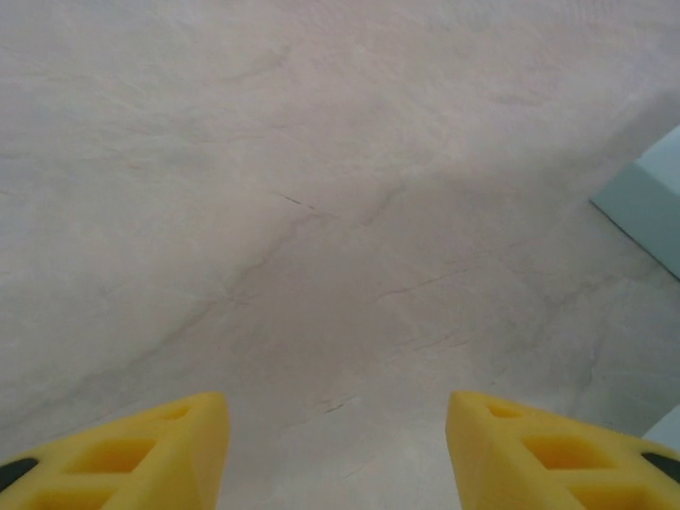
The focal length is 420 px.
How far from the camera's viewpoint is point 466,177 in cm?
26.9

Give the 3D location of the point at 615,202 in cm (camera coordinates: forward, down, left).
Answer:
(26.1, -3.4, -17.8)

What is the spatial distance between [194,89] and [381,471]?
9.76 inches

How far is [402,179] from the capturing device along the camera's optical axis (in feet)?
0.85

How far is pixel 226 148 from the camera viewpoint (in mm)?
251

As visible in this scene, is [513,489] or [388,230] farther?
[388,230]

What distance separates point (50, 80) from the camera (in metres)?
0.26

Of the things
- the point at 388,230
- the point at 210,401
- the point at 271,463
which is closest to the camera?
the point at 210,401

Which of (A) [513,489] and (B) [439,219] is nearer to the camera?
(A) [513,489]

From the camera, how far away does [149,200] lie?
22.6 cm

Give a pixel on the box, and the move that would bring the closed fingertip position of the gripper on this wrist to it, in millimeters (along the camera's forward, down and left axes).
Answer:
(650, 197), offset (149, -70, -185)

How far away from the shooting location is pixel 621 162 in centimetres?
30.0

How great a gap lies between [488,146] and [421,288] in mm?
126

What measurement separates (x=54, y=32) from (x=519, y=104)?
331 millimetres

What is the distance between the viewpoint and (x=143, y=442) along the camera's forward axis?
0.07 metres

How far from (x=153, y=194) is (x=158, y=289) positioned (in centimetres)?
5.7

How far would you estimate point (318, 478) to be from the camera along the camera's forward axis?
174mm

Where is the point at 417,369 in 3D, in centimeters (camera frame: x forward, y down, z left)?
(20.3, 5.5, -4.0)
